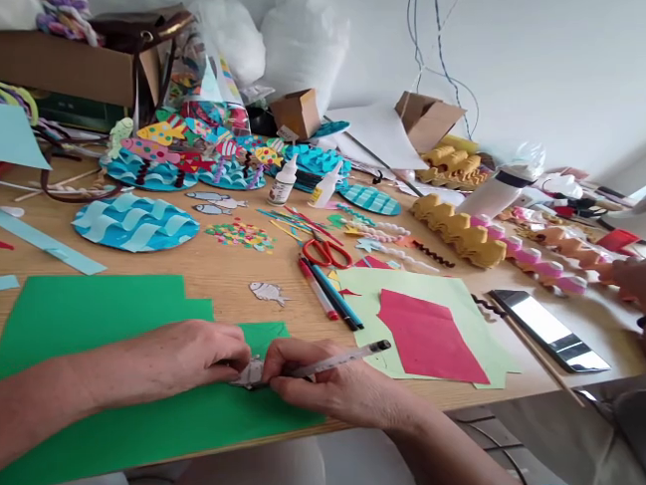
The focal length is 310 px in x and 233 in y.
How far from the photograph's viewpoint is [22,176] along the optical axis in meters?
0.35

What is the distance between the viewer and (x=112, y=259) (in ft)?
1.02

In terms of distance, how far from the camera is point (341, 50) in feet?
3.08

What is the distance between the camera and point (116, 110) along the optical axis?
1.726 ft

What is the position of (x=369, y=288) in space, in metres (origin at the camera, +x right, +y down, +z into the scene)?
(0.058, 0.081, 0.415)

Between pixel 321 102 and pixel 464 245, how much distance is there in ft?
2.40

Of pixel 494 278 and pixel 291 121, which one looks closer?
pixel 494 278

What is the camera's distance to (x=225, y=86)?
2.007 feet

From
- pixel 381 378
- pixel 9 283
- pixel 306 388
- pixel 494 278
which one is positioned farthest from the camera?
pixel 494 278

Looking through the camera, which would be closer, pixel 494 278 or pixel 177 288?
pixel 177 288

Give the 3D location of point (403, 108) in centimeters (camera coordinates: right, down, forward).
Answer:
(25.3, -57.2, 111.6)

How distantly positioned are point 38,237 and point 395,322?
422 millimetres

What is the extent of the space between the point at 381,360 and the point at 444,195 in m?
0.72

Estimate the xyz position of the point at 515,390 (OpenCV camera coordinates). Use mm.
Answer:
(208, 215, 357)

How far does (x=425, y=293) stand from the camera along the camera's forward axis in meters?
0.45

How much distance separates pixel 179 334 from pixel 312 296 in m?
0.20

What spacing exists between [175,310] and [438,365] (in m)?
0.29

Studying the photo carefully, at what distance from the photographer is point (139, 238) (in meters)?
0.34

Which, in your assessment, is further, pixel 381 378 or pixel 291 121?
pixel 291 121

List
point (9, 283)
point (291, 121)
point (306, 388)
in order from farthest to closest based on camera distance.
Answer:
point (291, 121)
point (9, 283)
point (306, 388)

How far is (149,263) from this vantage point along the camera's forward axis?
1.059 feet

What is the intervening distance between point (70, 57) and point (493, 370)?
0.79 m

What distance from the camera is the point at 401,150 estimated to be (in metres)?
1.03
